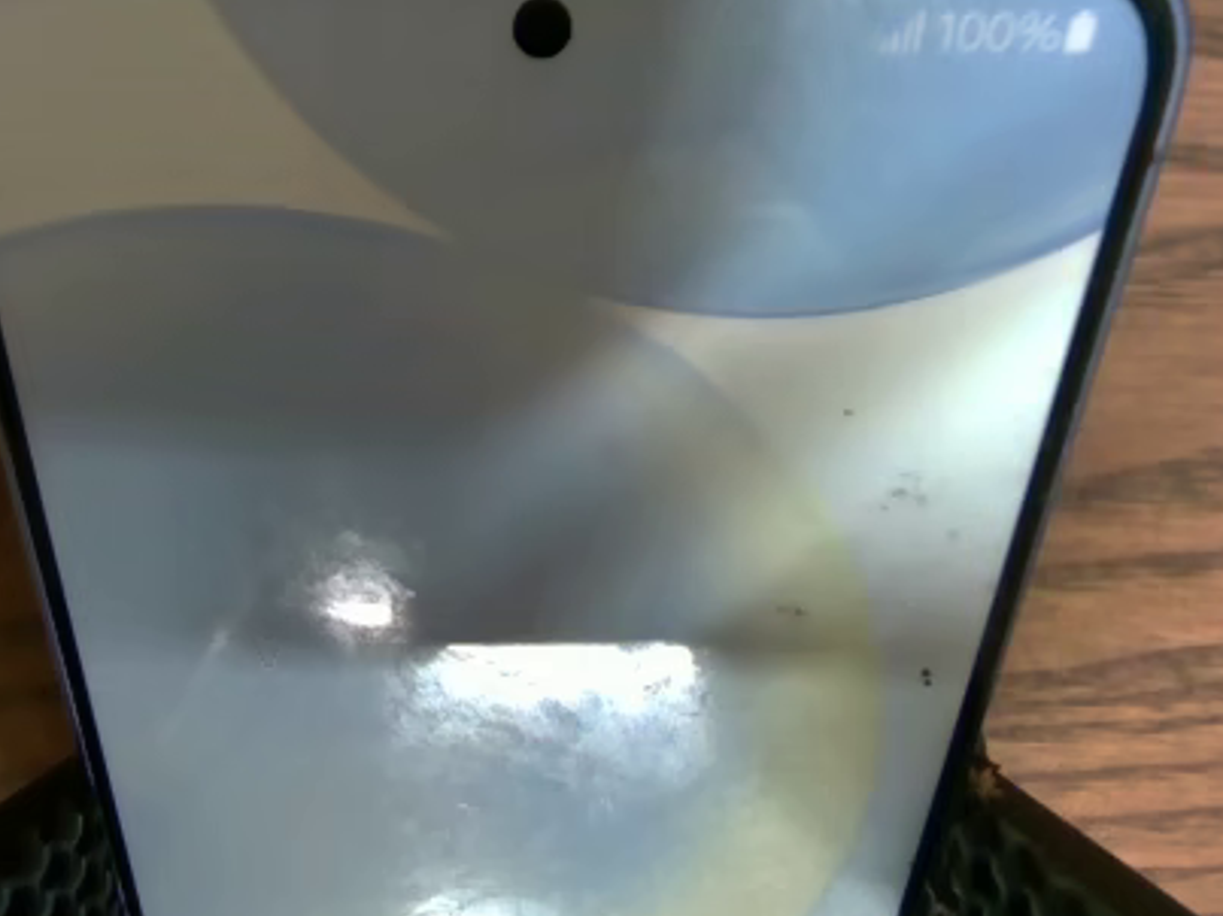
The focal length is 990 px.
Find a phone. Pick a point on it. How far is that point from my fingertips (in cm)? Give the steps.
Where the fingertips would meet: at (472, 814), depth ≈ 9.5 cm
Phone: at (544, 256), depth ≈ 6.0 cm
Forward = object depth − fingertip depth = 6.0 − 9.5 = -3.5 cm
Right of the fingertips ≈ 0.5 cm
Down from the fingertips ≈ -4.6 cm
Distance = √(forward² + right² + down²) = √((-3.5)² + 0.5² + (-4.6)²) = 5.8 cm
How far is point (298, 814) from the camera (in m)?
0.08
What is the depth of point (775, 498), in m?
0.07
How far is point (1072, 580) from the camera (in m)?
0.08
